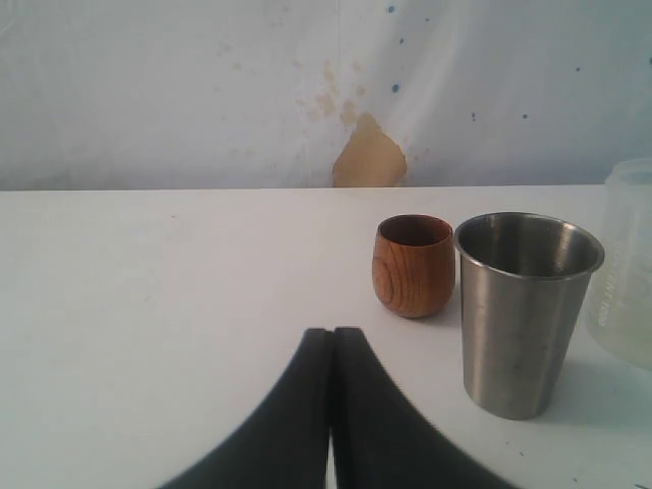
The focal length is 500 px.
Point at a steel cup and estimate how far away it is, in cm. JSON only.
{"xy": [526, 306], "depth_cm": 29.4}
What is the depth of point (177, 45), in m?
0.674
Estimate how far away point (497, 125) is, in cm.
70.6
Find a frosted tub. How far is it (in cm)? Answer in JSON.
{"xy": [634, 265], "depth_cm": 36.2}
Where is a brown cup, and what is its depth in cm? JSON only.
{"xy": [413, 265], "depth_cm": 40.6}
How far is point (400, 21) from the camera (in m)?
0.649
